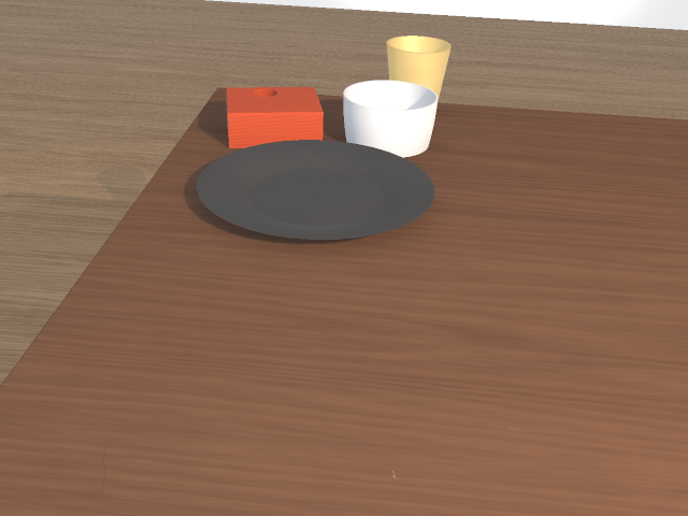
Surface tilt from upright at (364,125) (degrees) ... 5
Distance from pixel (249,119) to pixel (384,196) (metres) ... 0.214
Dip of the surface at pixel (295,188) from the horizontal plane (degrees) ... 0
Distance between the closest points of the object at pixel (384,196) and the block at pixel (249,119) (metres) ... 0.018
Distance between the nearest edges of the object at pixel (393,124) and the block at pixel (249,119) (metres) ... 0.027
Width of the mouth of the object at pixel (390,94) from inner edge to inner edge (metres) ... 0.114
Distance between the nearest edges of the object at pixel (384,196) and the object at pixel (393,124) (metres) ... 0.010
